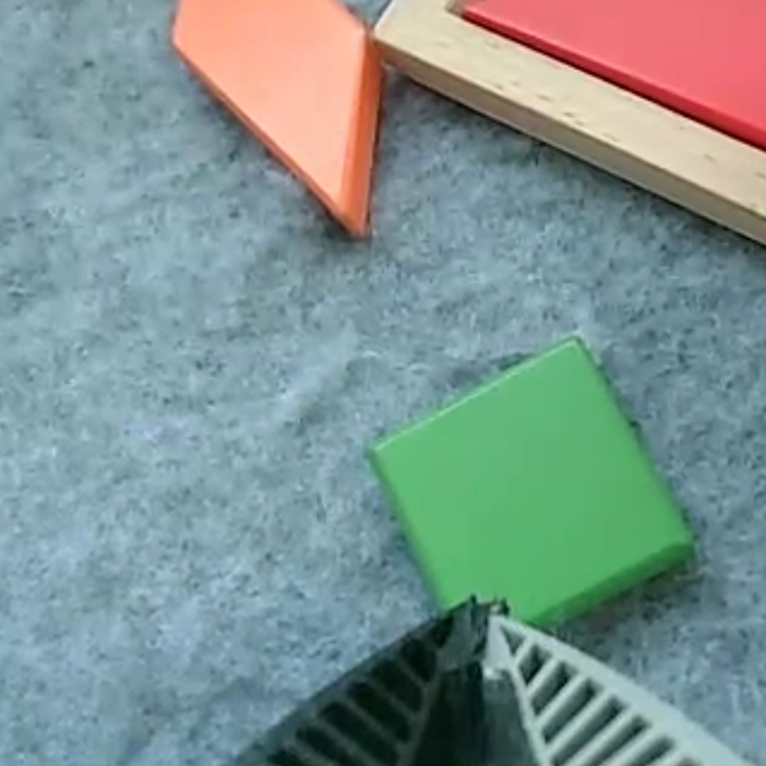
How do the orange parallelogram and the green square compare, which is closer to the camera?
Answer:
The green square.
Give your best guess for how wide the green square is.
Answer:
Maybe 3.6 centimetres.
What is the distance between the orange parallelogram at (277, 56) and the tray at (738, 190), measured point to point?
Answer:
7.9 centimetres or so.
